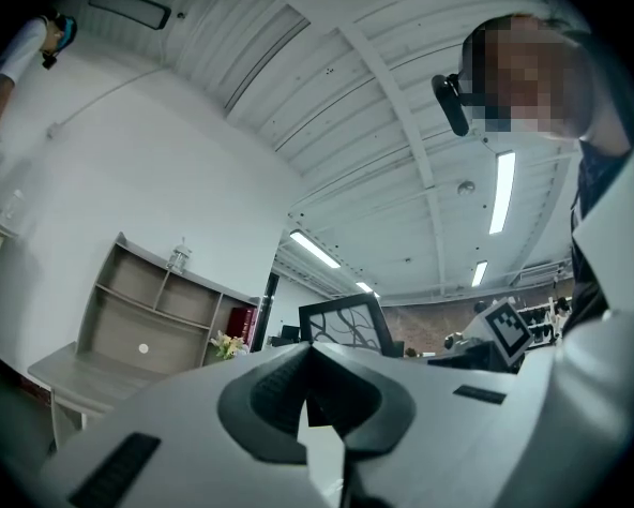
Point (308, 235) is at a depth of 3.0 m.
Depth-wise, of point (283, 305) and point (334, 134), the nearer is point (334, 134).
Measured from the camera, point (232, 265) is 1.0 m away.
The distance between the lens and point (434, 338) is 3.8 m.
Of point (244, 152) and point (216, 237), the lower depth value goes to point (216, 237).
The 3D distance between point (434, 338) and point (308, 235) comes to 4.6 m.
